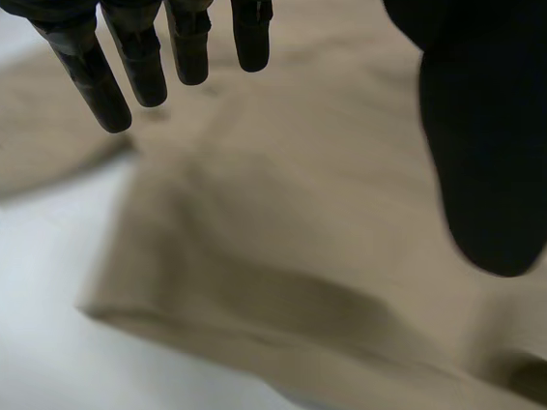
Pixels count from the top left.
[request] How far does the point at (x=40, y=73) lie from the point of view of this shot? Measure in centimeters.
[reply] Somewhere near 41.7 centimeters.
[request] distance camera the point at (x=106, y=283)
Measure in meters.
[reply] Roughly 0.238 meters from the viewpoint.
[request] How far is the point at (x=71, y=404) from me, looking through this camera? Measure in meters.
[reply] The point at (x=71, y=404) sits about 0.194 meters away.
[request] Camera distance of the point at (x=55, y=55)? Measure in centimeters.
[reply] The depth is 43.5 centimeters.
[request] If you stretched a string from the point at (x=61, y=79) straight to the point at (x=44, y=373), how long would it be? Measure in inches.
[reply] I get 12.3 inches.
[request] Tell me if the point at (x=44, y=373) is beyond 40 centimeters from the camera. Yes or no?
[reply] no
